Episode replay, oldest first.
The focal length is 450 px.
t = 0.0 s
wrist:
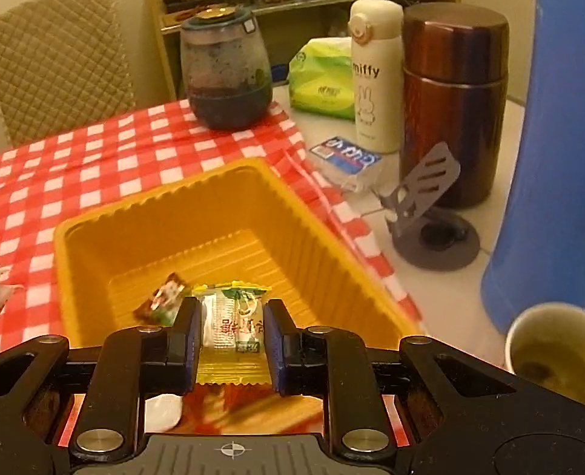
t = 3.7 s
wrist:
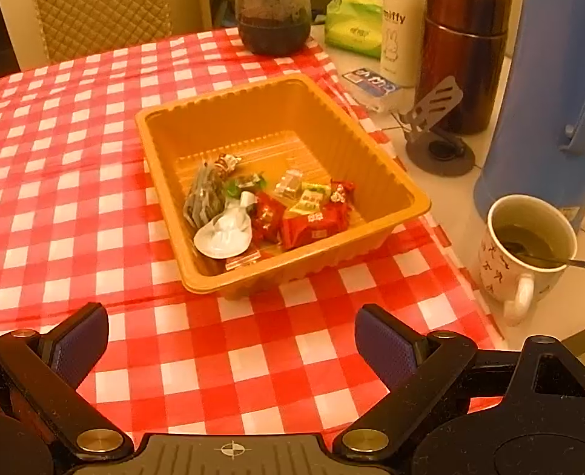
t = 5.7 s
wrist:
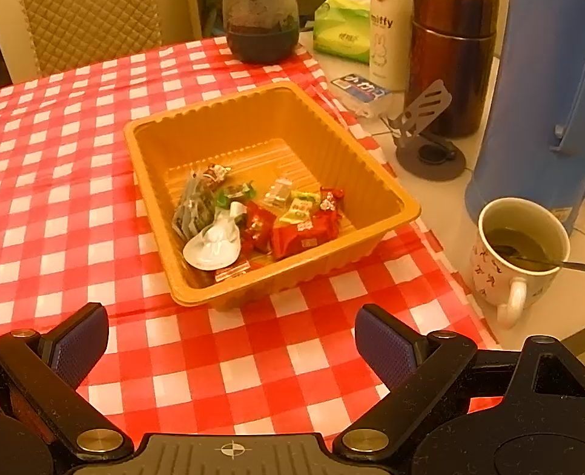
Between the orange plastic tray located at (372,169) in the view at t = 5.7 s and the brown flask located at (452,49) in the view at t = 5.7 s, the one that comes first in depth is the orange plastic tray.
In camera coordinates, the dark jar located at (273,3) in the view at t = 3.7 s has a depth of 643 mm.
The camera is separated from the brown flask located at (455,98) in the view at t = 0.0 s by 392 mm.
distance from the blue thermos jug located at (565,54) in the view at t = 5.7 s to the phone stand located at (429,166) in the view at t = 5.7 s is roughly 248 mm
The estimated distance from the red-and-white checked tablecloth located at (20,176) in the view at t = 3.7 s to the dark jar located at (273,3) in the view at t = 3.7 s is 459 mm.
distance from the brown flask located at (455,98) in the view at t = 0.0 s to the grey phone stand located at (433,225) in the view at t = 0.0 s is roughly 125 mm
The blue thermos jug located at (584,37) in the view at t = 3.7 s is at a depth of 269 mm.
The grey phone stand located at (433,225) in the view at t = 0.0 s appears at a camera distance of 438 mm.
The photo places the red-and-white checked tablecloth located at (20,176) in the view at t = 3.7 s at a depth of 508 mm.
